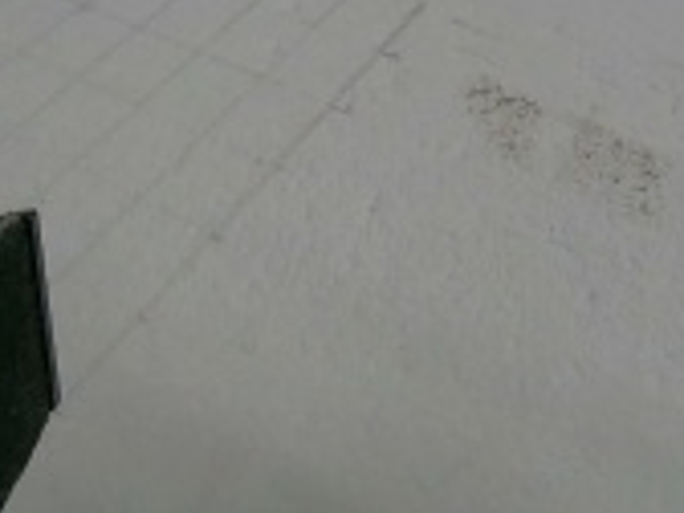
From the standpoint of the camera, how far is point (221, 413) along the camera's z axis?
159 mm

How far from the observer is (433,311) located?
17.3 cm

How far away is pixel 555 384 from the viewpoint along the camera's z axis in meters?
0.16

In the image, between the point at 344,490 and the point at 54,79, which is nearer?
the point at 344,490

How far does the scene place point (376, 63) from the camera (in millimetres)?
220

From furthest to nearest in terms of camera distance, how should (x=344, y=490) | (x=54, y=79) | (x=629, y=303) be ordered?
(x=54, y=79), (x=629, y=303), (x=344, y=490)

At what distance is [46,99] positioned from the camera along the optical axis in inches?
8.30

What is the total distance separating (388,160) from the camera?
198mm

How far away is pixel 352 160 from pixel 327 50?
0.04 meters

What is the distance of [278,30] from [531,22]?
0.07 metres

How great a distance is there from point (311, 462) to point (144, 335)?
0.135 feet

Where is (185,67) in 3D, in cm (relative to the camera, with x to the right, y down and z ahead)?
(-3.9, -4.7, 21.8)

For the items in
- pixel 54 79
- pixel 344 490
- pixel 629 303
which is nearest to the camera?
pixel 344 490

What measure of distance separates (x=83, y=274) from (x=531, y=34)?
0.420ft

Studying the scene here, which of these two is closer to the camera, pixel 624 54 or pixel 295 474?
pixel 295 474

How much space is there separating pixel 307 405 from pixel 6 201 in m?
0.08

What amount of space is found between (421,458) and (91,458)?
2.23 inches

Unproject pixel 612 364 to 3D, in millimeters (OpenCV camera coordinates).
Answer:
(50, 20, 166)

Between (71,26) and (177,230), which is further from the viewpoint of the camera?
(71,26)

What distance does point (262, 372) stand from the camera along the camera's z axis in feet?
0.54

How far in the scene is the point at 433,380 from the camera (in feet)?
0.54

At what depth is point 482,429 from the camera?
0.515 feet

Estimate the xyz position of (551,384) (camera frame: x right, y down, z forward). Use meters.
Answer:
(0.038, 0.023, 0.163)
